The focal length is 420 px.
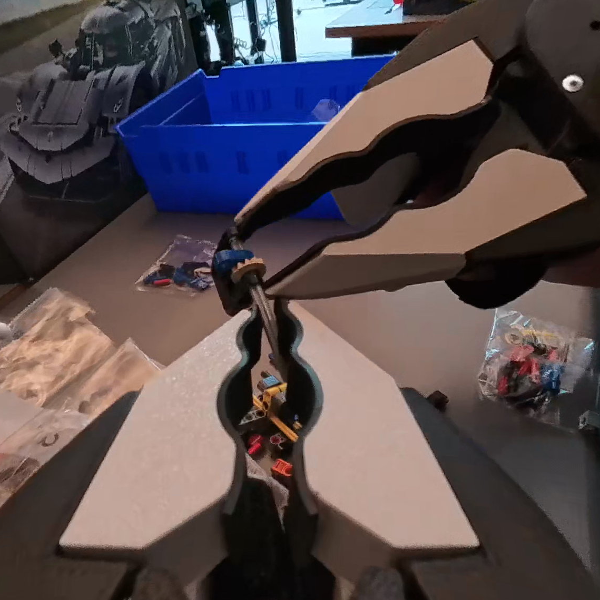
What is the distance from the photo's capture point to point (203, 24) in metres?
2.959

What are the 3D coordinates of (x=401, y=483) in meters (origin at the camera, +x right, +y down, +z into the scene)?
(0.017, 0.032, 0.071)

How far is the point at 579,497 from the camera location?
8.90 inches

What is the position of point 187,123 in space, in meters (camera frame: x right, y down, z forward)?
(-0.153, -0.230, 0.590)

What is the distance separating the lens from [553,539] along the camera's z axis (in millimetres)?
63

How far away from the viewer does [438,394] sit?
0.905 ft

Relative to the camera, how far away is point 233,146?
0.441 meters

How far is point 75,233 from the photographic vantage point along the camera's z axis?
0.484 metres

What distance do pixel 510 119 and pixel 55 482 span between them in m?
0.180

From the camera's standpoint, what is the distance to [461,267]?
139 mm

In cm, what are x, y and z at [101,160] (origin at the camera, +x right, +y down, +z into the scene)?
(-23.4, -15.9, 50.5)

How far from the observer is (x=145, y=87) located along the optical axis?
55.1 cm

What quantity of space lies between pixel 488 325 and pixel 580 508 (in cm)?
14.1

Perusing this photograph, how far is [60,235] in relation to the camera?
0.467m

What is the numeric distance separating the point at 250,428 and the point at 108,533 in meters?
0.207
